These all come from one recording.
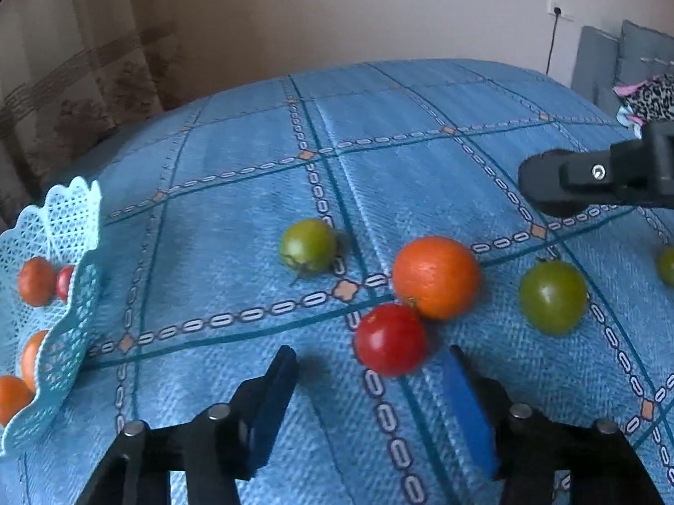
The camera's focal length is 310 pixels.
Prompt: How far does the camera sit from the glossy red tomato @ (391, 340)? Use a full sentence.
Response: The z-distance from the camera to the glossy red tomato @ (391, 340) is 112 mm.

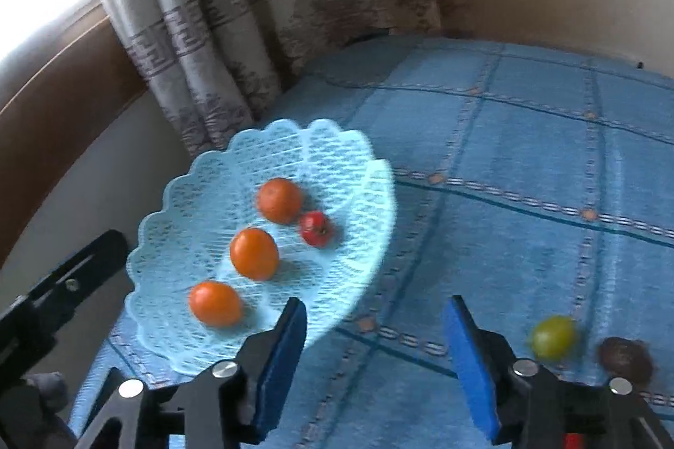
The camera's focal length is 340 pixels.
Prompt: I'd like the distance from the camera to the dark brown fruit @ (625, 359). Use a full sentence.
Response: From the lens, the dark brown fruit @ (625, 359) is about 129 mm away.

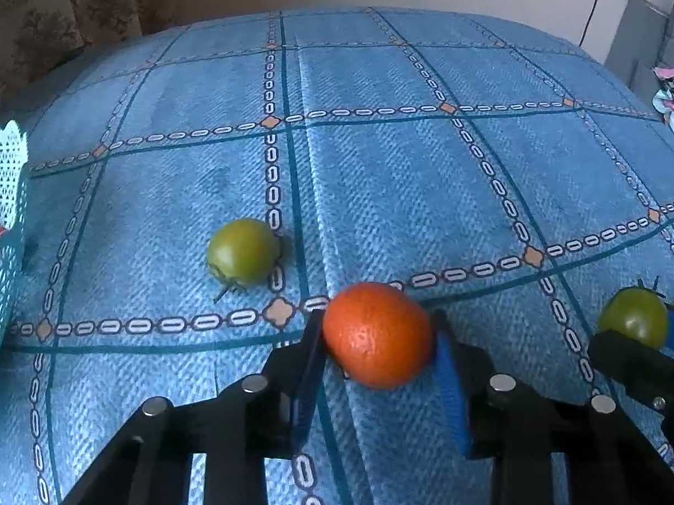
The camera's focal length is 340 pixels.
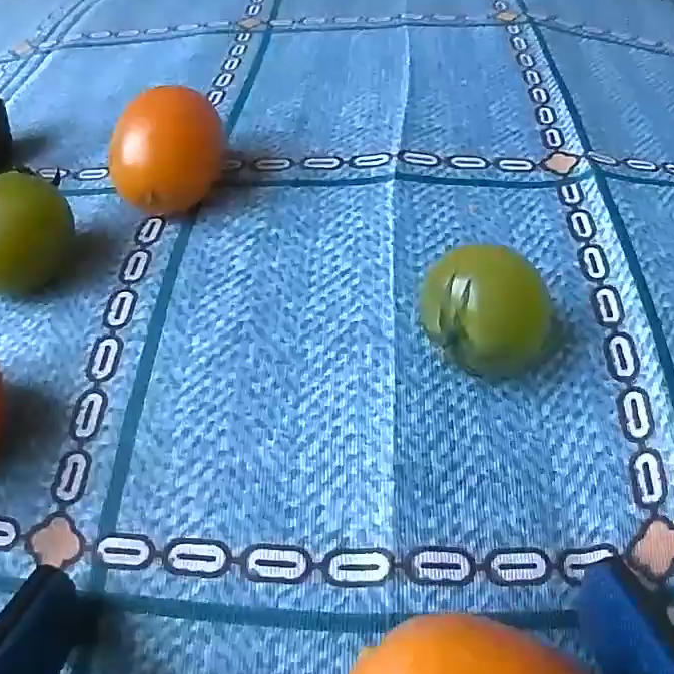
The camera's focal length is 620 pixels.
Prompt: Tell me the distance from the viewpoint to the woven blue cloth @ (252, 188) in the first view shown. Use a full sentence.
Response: From the lens, the woven blue cloth @ (252, 188) in the first view shown is about 202 mm away.

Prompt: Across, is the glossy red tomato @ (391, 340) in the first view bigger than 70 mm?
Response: No.

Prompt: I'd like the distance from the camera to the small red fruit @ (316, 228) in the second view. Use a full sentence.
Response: The depth at the small red fruit @ (316, 228) in the second view is 240 mm.

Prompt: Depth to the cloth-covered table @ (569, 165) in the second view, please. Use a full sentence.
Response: The distance between the camera and the cloth-covered table @ (569, 165) in the second view comes out to 250 mm.

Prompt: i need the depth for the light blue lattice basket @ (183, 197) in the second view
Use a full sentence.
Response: From the lens, the light blue lattice basket @ (183, 197) in the second view is about 270 mm away.

